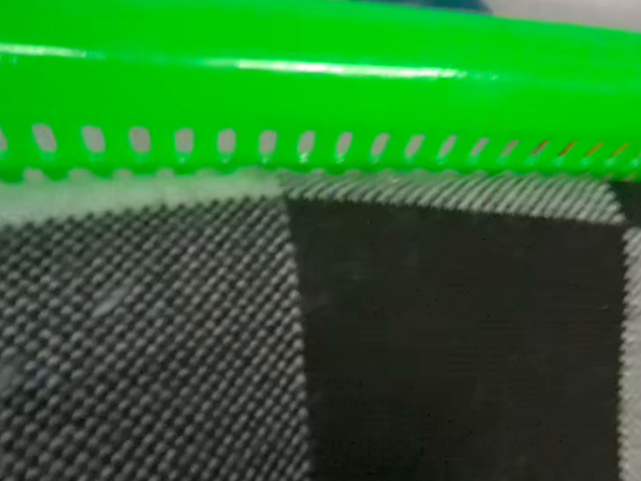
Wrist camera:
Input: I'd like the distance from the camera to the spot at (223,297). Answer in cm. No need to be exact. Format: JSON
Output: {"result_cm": 12}
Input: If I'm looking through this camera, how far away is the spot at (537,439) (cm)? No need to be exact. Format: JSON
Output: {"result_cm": 13}
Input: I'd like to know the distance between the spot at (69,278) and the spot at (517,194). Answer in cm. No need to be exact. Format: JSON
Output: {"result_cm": 9}
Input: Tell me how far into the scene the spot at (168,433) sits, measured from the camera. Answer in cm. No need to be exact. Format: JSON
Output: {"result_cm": 11}
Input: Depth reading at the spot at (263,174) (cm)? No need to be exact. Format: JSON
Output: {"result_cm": 13}
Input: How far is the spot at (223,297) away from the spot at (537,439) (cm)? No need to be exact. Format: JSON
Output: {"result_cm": 7}
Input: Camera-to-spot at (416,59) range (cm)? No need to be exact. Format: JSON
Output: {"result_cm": 12}
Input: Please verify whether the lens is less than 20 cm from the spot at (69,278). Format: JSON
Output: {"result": true}
